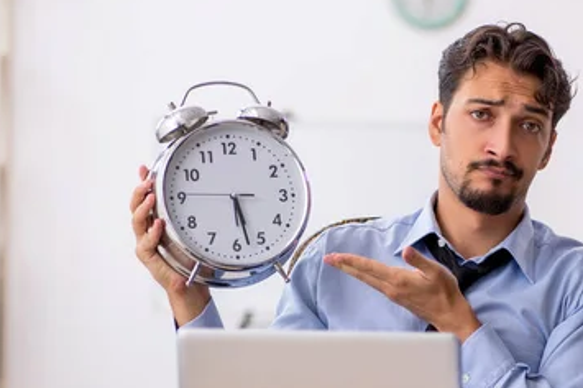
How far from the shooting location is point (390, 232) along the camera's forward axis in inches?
92.6

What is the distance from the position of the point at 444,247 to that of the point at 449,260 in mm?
24

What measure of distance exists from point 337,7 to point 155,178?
304 cm

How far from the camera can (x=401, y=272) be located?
181 cm

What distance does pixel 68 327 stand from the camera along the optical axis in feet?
15.6

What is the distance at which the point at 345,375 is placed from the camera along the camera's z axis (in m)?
1.43

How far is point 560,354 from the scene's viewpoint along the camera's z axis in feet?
6.78

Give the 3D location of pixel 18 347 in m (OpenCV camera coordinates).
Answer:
(-0.93, 0.53, 4.75)

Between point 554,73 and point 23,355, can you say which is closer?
point 554,73

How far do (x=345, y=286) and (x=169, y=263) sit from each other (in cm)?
55

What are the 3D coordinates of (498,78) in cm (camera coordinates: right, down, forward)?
(33, -19, 219)

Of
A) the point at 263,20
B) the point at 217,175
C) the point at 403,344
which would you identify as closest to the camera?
the point at 403,344

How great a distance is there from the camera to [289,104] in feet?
15.3

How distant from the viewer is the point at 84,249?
15.5 ft

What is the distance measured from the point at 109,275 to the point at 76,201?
0.91 feet

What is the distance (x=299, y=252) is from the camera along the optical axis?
240 centimetres

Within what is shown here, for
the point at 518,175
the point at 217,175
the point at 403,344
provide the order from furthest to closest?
the point at 518,175
the point at 217,175
the point at 403,344

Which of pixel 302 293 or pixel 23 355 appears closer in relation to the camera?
pixel 302 293

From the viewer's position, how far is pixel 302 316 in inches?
87.9

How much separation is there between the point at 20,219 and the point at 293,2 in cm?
119

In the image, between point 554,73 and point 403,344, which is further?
point 554,73

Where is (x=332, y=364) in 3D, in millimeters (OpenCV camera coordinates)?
(43, 178, 1431)

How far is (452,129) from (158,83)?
2.63 metres
